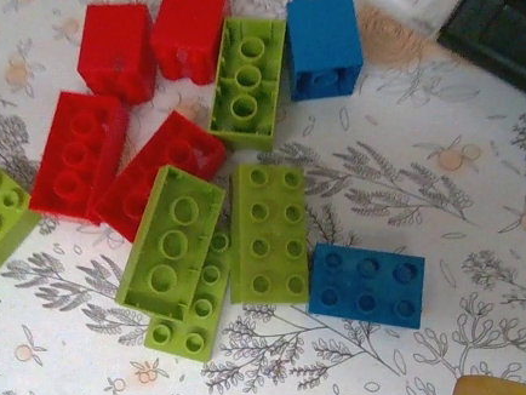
- Is it accurate to tell a viewer of this photo that the blue brick near (359,284) sits on the left side of the red lego near (195,7)?
= no
- If someone pokes the left side of the blue brick near (359,284) from the camera's perspective, does it slide closer or farther with respect to the red lego near (195,7)?
= farther
